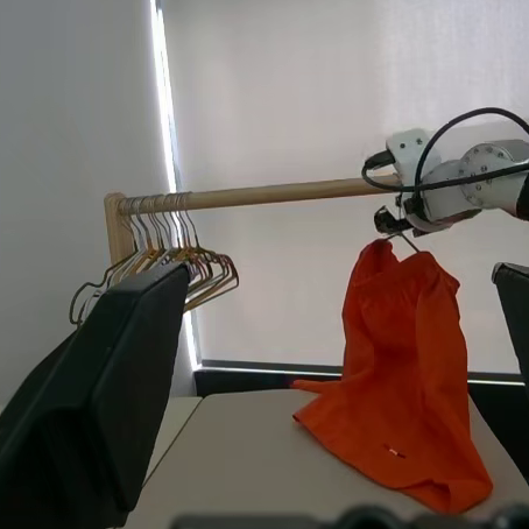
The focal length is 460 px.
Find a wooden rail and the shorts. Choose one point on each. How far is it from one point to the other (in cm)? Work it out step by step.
Wooden rail: at (276, 194), depth ≈ 76.2 cm
Shorts: at (397, 378), depth ≈ 59.5 cm
Offset in the image plane ≈ 30.9 cm
Depth offset = 76.2 − 59.5 = 16.7 cm
Total distance = √(offset in the image plane² + depth offset²) = √(30.9² + 16.7²) = 35.1 cm
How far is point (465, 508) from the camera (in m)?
0.43
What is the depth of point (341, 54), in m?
1.19
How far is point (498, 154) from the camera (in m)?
0.39
